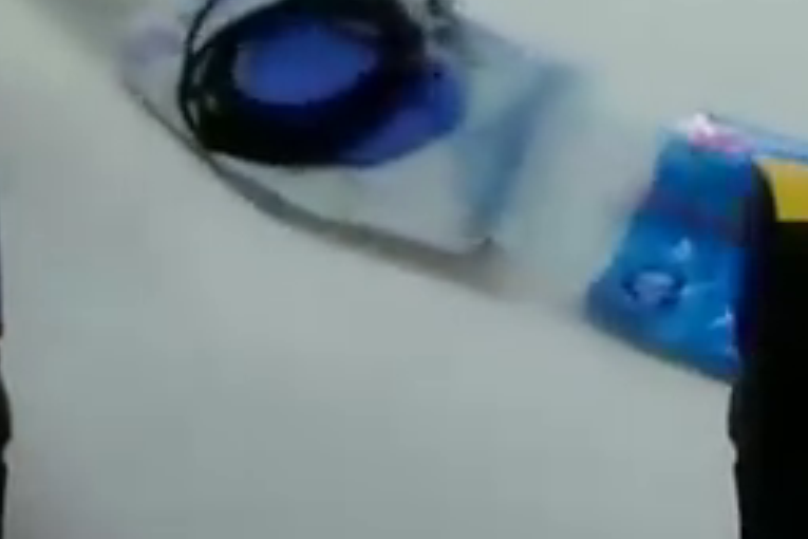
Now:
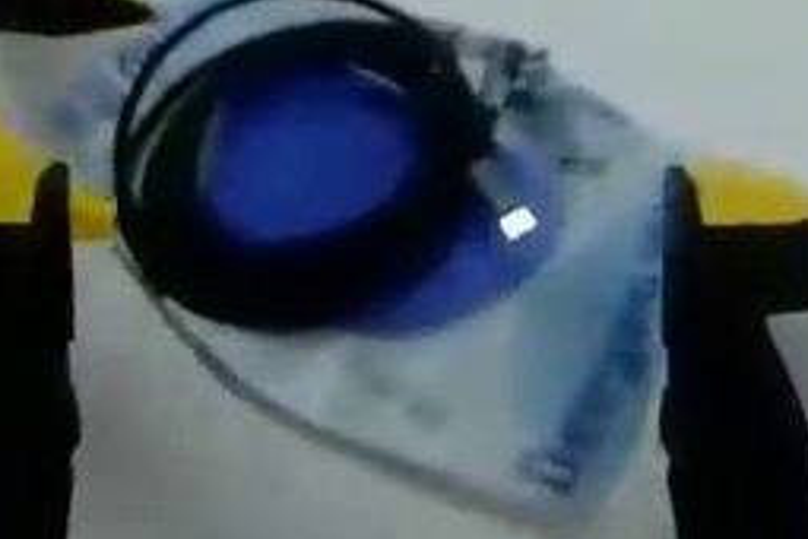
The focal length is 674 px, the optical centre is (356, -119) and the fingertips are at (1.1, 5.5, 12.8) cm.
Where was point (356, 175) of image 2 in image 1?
[334, 75]
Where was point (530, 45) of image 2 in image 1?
[448, 3]
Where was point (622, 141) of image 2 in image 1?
[506, 51]
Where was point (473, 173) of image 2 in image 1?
[411, 70]
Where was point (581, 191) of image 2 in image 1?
[481, 79]
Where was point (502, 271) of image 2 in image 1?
[433, 125]
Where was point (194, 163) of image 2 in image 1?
[231, 72]
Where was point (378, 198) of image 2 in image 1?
[348, 87]
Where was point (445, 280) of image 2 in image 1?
[394, 131]
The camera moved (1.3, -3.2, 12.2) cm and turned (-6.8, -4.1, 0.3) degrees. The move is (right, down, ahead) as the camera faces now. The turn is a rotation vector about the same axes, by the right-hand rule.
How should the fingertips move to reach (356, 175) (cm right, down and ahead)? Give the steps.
In image 1: (334, 75)
Lens distortion: noticeable, but triangulation still works here
Without the rotation = (334, 75) rotated by (6.8, 4.1, -0.3) degrees = (383, -9)
Disparity in y = -9 - 175 = -184 px
Pixels from centre = -9 - (-119) = 110 px
Depth = (focal length * move down - pixels from centre * move ahead) / disparity = (674 * (-3.2) - 110 * 12.2) / (-184) = (-2156.8 - 1342) / (-184) = -3498.8 / (-184) = 19.0 cm
Right of the camera ~ 0.0 cm
Down from the camera ~ 8.9 cm
Offset = (right, down, depth) - fingertips = (0.0, 8.9, 19.0) - (1.1, 5.5, 12.8) = (-1.1, 3.4, 6.2) cm
Between the fingers? no
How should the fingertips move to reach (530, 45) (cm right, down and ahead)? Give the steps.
In image 1: (448, 3)
Lens distortion: small
Without the rotation = (448, 3) rotated by (6.8, 4.1, -0.3) degrees = (497, -78)
Disparity in y = -78 - 45 = -123 px
Pixels from centre = -78 - (-119) = 41 px
Depth = (focal length * move down - pixels from centre * move ahead) / disparity = (674 * (-3.2) - 41 * 12.2) / (-123) = (-2156.8 - 500.2) / (-123) = -2657 / (-123) = 21.6 cm
Right of the camera ~ 5.8 cm
Down from the camera ~ 5.5 cm
Offset = (right, down, depth) - fingertips = (5.8, 5.5, 21.6) - (1.1, 5.5, 12.8) = (4.7, 0.0, 8.8) cm
Between the fingers? no
